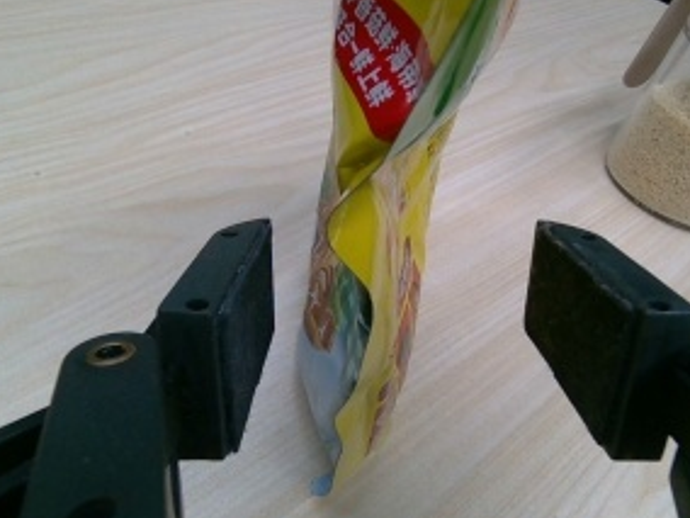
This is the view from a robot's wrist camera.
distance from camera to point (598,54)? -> 401 millimeters
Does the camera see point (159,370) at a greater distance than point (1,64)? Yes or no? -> no
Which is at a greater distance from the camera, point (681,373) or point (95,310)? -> point (95,310)
